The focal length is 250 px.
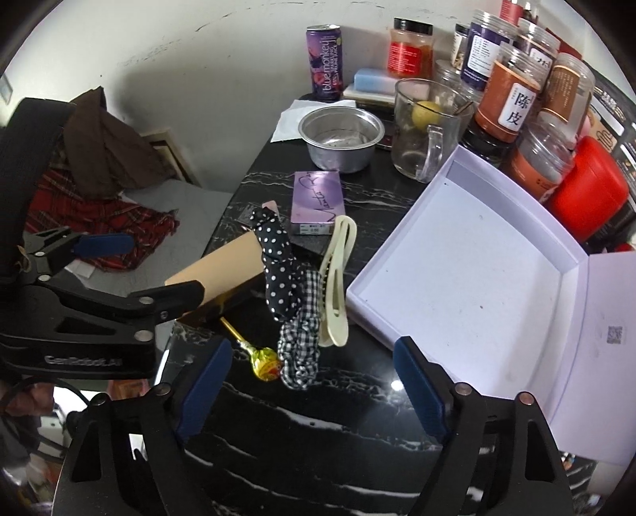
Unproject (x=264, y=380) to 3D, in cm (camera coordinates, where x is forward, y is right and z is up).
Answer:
(19.6, -4.3, -9.6)

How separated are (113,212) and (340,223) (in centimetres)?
69.7

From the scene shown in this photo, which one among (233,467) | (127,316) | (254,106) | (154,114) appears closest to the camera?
(127,316)

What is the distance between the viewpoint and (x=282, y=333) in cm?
17.9

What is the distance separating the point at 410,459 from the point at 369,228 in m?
0.230

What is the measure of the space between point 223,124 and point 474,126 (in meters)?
0.560

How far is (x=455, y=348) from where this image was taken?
0.614 ft

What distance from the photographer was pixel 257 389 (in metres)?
0.193

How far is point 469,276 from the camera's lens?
8.31 inches

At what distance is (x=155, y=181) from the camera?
0.599 metres

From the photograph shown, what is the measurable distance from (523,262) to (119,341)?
35.4 centimetres

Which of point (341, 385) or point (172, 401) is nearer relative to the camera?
point (172, 401)

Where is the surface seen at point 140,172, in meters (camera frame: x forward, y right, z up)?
(0.549, -0.508, 0.292)

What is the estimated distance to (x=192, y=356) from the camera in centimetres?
20.8

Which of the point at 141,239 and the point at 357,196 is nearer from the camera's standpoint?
the point at 357,196

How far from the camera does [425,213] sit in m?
0.242

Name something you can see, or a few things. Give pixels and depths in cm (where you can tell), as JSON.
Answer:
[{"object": "glass mug", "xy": [425, 127]}, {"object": "open white box", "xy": [469, 270], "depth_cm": 21.4}, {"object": "polka-dot fabric band", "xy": [278, 270]}, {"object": "red container", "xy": [588, 199]}, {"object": "metal bowl", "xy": [342, 135], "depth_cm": 29.2}, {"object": "cream hair clip", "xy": [338, 278], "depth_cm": 20.6}]

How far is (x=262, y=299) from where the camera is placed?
226 millimetres
